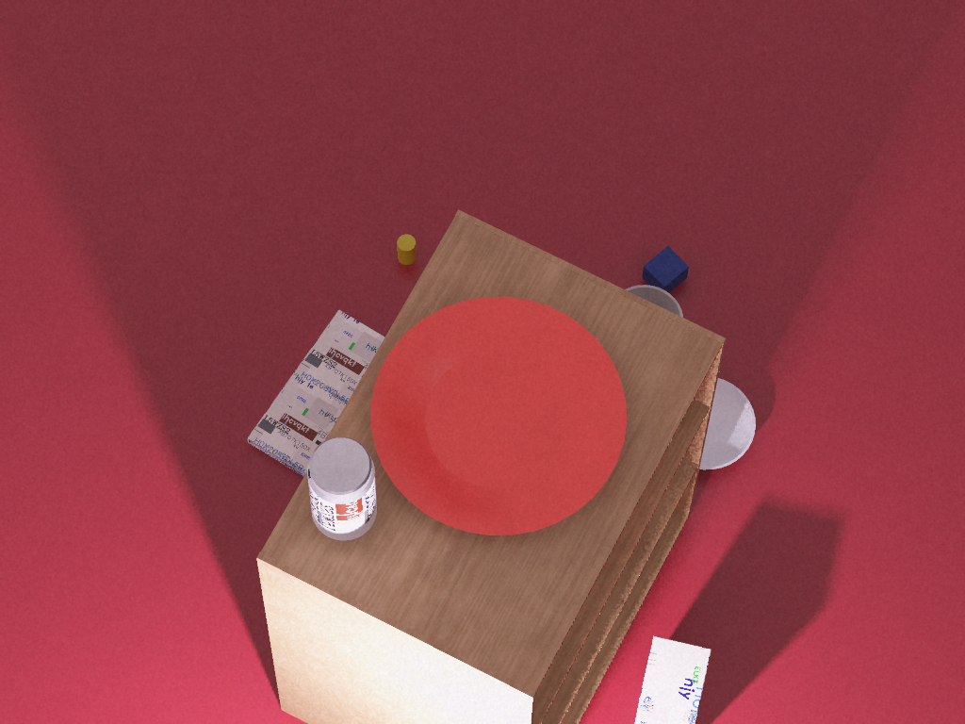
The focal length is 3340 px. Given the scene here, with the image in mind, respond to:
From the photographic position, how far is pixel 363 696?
3.423 meters

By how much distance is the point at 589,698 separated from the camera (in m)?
3.650

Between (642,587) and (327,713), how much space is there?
0.389 meters

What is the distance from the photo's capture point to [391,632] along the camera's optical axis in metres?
3.163

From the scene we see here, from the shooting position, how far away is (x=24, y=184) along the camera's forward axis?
388.2cm

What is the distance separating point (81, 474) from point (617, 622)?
62.3 centimetres

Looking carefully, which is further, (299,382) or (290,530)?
(299,382)

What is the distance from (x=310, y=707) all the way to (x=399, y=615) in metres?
0.456

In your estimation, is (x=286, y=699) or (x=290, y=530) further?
(x=286, y=699)

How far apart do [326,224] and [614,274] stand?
33.8 centimetres

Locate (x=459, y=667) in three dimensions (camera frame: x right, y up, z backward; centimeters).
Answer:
(-2.2, -28.9, -315.6)

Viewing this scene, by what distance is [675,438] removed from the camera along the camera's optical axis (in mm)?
3401

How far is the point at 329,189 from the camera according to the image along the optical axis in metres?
3.884

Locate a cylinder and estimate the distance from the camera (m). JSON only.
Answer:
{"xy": [406, 249], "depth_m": 3.812}

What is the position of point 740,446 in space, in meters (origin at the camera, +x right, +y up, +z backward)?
(0.289, -0.095, -3.753)

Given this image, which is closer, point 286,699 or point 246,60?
point 286,699

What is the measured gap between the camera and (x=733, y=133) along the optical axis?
3.916 m

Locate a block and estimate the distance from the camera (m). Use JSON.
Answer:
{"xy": [665, 271], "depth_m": 3.813}

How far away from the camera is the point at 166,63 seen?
3.943 metres
